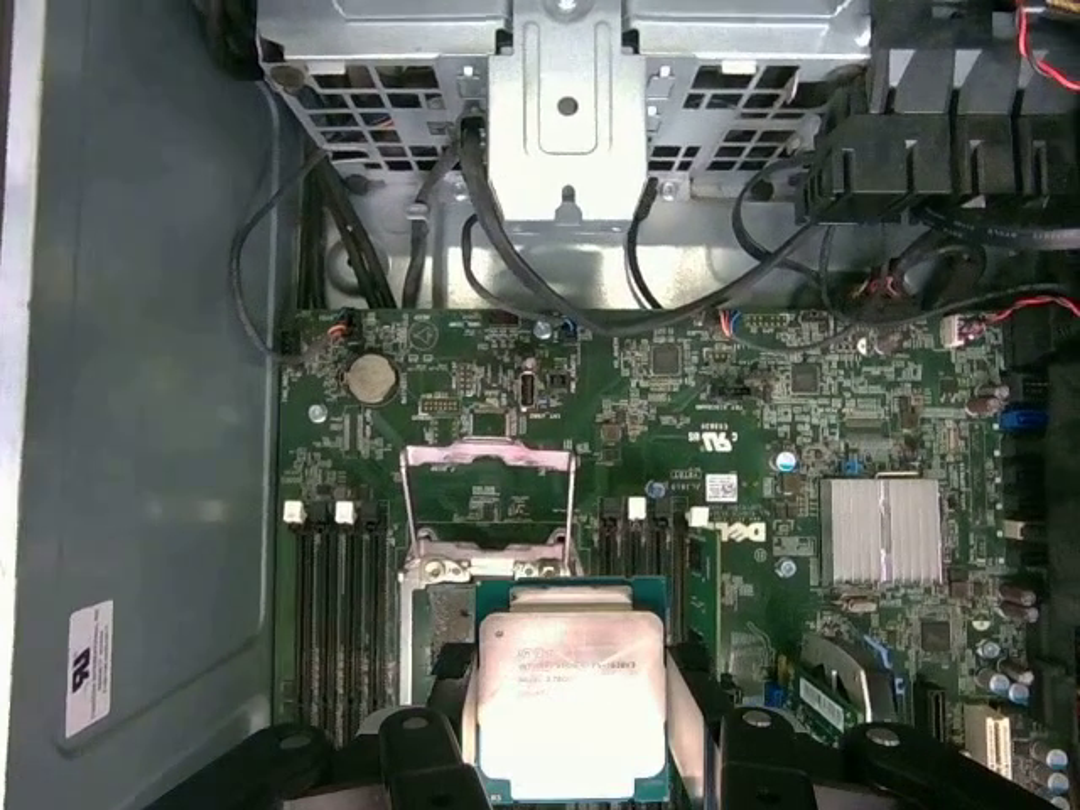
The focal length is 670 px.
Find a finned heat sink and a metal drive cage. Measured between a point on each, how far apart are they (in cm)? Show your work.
Finned heat sink: at (881, 529), depth ≈ 26.5 cm
Metal drive cage: at (566, 86), depth ≈ 20.4 cm
Gap across the image ≈ 19.5 cm
Depth gap = 26.5 - 20.4 = 6.1 cm
Straight-line distance = √(gap across the image² + depth gap²) = √(19.5² + 6.1²) = 20.4 cm
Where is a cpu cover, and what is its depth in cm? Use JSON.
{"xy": [491, 493], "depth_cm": 27.8}
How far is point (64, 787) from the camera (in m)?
0.159
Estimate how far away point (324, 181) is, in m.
0.289
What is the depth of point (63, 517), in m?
0.153
